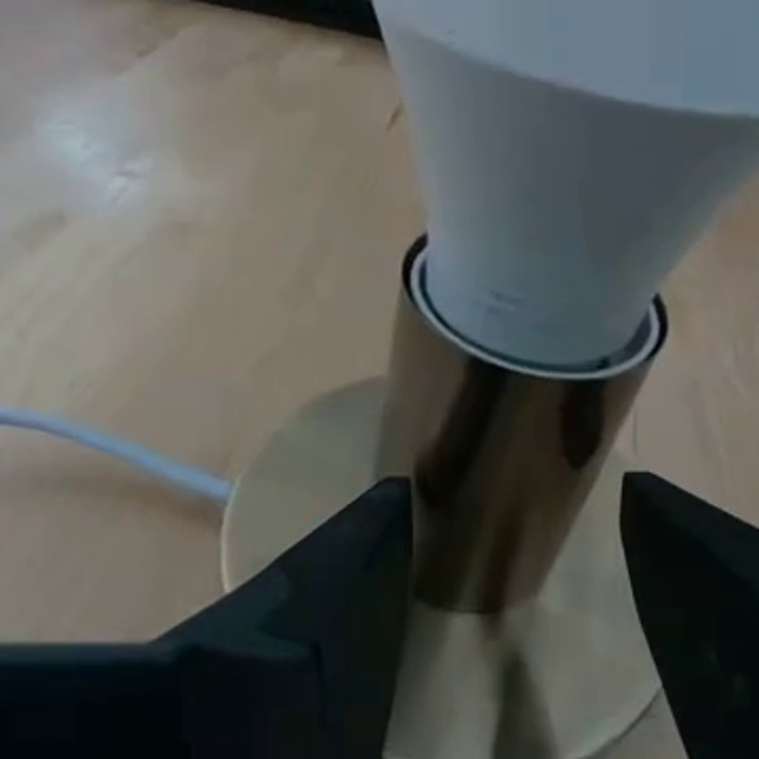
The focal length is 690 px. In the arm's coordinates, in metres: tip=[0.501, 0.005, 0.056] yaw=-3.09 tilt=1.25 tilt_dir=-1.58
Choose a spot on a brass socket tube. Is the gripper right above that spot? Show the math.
Brass socket tube: pixel (509, 462)
Going straight down, the gripper lands at: (515, 503)
Gap right in the picture ≈ -0.004 m
Gap up in the picture ≈ -0.005 m (measured parallel to the ground, though from here the point appears above the landing spot)
Picture right, in the arm's axes = (cos(yaw), sin(yaw)) = (cos(-3.09), sin(-3.09)) = (-0.999, -0.052)
Picture up, in the arm's axes = (-sin(yaw), cos(yaw)) = (0.052, -0.999)
Move = gap right · picture right + gap up · picture up = -0.004 · (-0.999, -0.052) + (-0.005) · (0.052, -0.999) = (0.004, 0.005) m
New position = tip + move = (0.501, 0.005) + (0.004, 0.005) = (0.505, 0.010) m
Length of the move = √(0.004² + 0.005²) = 0.006 m
Lined up (within 0.02 m)? 0.006 < 0.02, so yes
